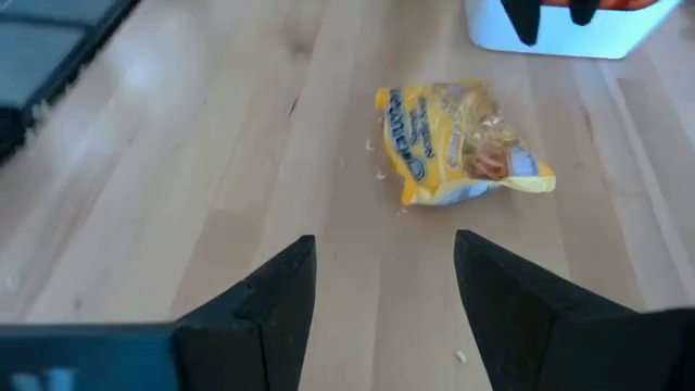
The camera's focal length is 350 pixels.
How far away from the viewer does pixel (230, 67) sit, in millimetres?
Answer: Measured from the camera, pixel (230, 67) is 373 mm away.
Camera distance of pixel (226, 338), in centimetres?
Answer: In camera coordinates, pixel (226, 338) has a depth of 5 cm.
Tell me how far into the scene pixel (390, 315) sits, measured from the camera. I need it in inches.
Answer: Relative to the camera, pixel (390, 315) sits at a depth of 9 in.
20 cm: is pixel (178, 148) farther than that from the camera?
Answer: yes
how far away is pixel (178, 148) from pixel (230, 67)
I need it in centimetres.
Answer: The Euclidean distance from pixel (230, 67) to pixel (178, 148) measures 11 cm.
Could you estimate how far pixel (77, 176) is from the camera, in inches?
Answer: Pixel (77, 176) has a depth from the camera of 12 in.
